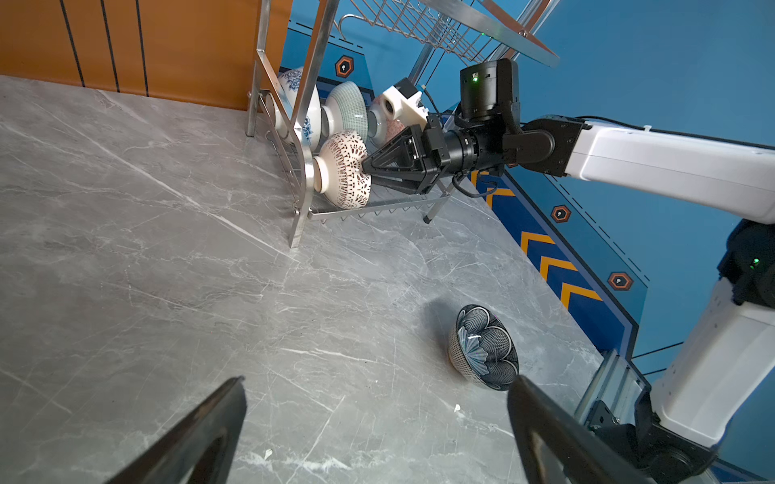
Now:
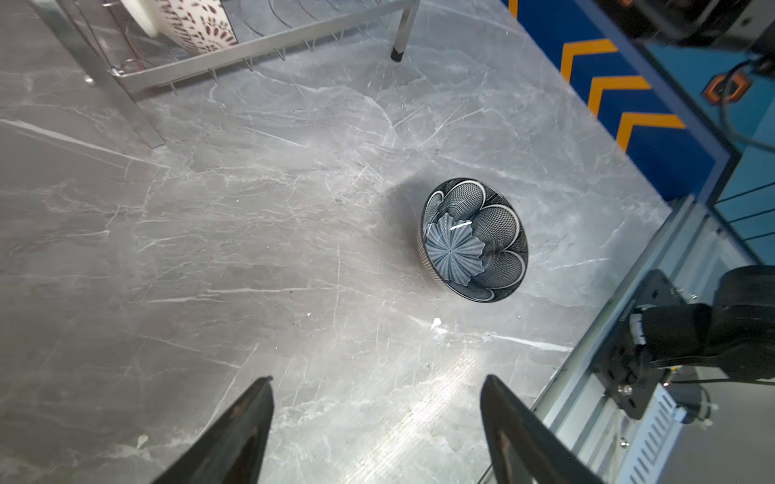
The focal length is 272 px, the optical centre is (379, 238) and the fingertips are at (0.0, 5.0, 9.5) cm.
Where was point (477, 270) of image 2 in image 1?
[484, 372]
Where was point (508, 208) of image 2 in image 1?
[504, 330]
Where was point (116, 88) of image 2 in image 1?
[303, 216]
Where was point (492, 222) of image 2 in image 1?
[493, 339]
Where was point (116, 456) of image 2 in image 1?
[250, 462]
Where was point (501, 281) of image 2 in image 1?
[502, 380]
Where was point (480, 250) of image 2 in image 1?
[484, 357]
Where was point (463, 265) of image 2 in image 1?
[474, 366]
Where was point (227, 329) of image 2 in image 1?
[326, 380]
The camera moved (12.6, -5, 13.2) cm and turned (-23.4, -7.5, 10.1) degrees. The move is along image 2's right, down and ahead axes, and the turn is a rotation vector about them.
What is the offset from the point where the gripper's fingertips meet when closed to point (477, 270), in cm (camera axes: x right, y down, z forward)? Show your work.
Same point in image 1: (484, 372)
Lens distortion: small
Without the rotation = (484, 372) rotated by (23.4, 7.5, -10.1) degrees = (527, 234)
Shift in x = 527 - 477 = 50 px
Pixels from centre = 527 - 379 = 148 px
Depth = (focal length * move right - pixels from centre * move ahead) / shift = (272 * 12.6 - 148 * 13.2) / 50 = (3427.2 - 1953.6) / 50 = 1473.6 / 50 = 29.5 cm
Right of the camera = (x - centre x) * depth / focal length = (477 - 379) * 29.5 / 272 = 10.6 cm
Down from the camera = (y - centre y) * depth / focal length = (270 - 238) * 29.5 / 272 = 3.5 cm
Offset = (right, down, depth) - fingertips = (10.6, 3.5, 29.5) - (0.0, 5.0, 9.5) = (10.6, -1.5, 20.0) cm
Would the fingertips close on that exact spot? no
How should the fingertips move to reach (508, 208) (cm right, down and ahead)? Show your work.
Same point in image 1: (504, 330)
Lens distortion: small
Without the rotation = (504, 330) rotated by (23.4, 7.5, -10.1) degrees = (550, 191)
Shift in x = 550 - 508 = 42 px
Pixels from centre = 550 - 379 = 171 px
Depth = (focal length * move right - pixels from centre * move ahead) / shift = (272 * 12.6 - 171 * 13.2) / 42 = (3427.2 - 2257.2) / 42 = 1170 / 42 = 27.9 cm
Right of the camera ≈ 13.3 cm
Down from the camera ≈ -2.9 cm
Offset = (right, down, depth) - fingertips = (13.3, -2.9, 27.9) - (0.0, 5.0, 9.5) = (13.3, -7.9, 18.4) cm
Would the fingertips close on that exact spot? no
